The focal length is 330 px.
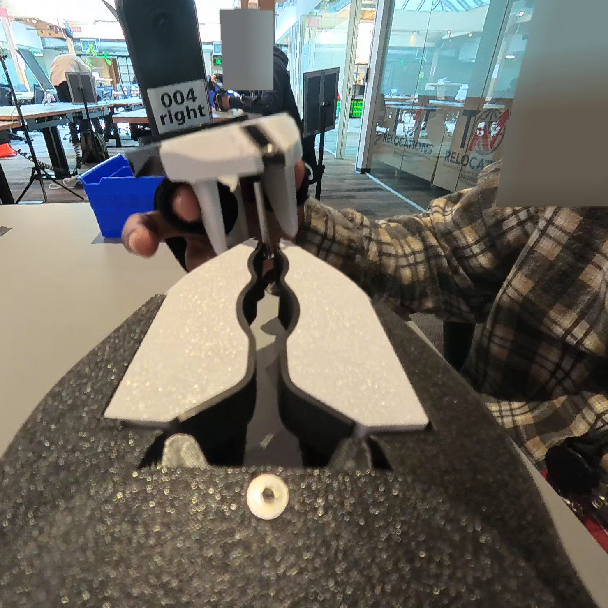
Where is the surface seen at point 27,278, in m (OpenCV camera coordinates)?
(-0.365, -0.035, 0.397)

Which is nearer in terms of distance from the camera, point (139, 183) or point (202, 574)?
point (202, 574)

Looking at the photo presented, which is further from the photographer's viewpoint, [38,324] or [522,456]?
[38,324]

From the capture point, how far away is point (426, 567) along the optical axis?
49mm

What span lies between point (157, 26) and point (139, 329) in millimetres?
193

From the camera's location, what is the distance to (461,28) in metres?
2.403

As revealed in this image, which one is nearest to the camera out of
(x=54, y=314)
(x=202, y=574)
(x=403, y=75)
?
(x=202, y=574)

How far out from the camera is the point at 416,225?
388 mm

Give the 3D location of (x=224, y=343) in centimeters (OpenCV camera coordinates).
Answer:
(-2.0, 0.9, 7.9)

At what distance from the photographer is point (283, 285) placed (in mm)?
100

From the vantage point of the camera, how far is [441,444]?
0.067 meters

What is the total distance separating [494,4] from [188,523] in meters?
3.132

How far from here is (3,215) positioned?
22.72 inches

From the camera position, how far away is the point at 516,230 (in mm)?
339

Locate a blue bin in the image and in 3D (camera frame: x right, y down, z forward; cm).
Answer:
(116, 203), at (-29.6, -15.9, 47.5)

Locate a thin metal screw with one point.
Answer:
(262,216)

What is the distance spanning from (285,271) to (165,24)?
17.9cm

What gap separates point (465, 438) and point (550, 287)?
310 mm

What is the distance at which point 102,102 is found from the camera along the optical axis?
11.253 ft
